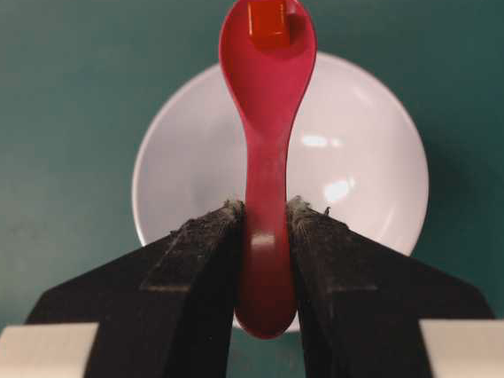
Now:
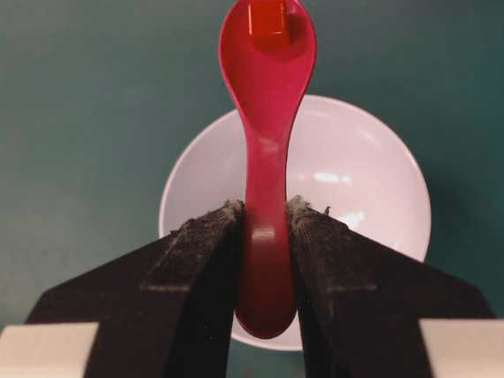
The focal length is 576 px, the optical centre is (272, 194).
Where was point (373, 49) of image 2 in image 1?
[369, 1]
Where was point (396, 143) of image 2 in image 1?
[393, 105]
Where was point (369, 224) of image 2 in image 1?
[361, 194]
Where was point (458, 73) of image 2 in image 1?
[461, 28]
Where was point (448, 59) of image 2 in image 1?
[451, 12]
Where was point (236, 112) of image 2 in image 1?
[215, 70]
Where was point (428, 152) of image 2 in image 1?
[427, 115]
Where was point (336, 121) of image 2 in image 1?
[327, 80]
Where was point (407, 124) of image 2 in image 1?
[405, 84]
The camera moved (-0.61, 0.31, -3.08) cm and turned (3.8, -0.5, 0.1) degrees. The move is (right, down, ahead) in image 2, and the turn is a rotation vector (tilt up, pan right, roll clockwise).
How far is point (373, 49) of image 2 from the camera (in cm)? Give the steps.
Match in image 1: (369, 1)
Lens distortion: small
Without the rotation = (369, 1) rotated by (-3.8, 0.5, -0.1) degrees = (372, 42)
Parallax in y = 42 - 49 = -7 px, too small to triangulate
Estimated depth ≈ 44.9 cm
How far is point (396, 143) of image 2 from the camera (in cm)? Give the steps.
Match in image 1: (393, 105)
Lens distortion: small
Without the rotation = (393, 105) rotated by (-3.8, 0.5, -0.1) degrees = (397, 143)
Parallax in x = 397 - 396 = 1 px, too small to triangulate
Estimated depth ≈ 33.3 cm
